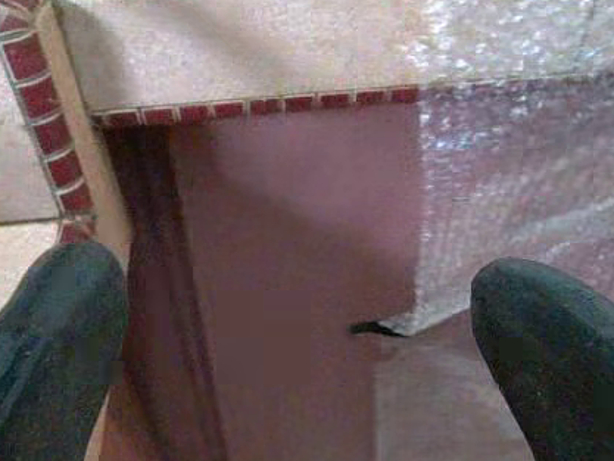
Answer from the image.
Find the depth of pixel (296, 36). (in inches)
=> About 12.5 inches
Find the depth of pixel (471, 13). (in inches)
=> About 12.3 inches
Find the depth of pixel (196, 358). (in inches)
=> About 23.4 inches
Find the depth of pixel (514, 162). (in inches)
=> About 14.6 inches
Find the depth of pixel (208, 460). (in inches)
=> About 29.5 inches
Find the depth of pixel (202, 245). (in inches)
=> About 18.5 inches
